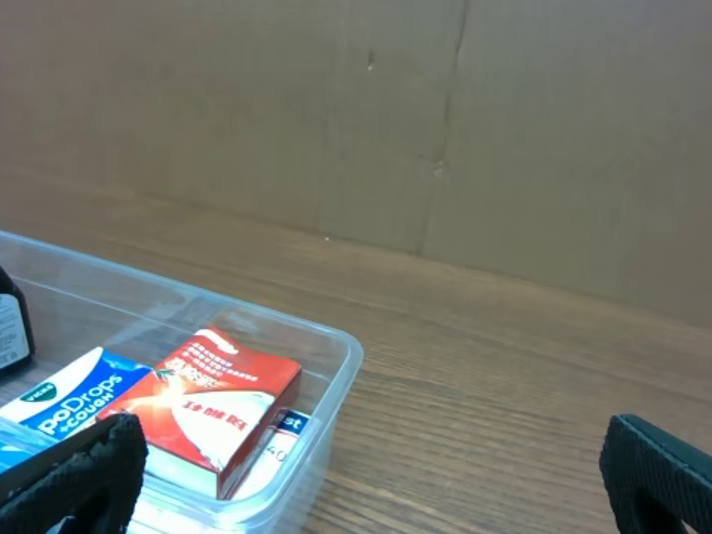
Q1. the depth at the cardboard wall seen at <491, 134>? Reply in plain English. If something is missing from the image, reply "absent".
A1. The cardboard wall seen at <491, 134> lies at roughly 559 mm from the camera.

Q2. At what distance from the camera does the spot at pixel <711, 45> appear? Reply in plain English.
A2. Seen from the camera, the spot at pixel <711, 45> lies at a depth of 462 mm.

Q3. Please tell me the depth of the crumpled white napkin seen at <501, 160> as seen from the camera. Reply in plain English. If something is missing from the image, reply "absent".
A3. absent

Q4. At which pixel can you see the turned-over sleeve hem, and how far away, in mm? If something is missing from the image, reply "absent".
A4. absent

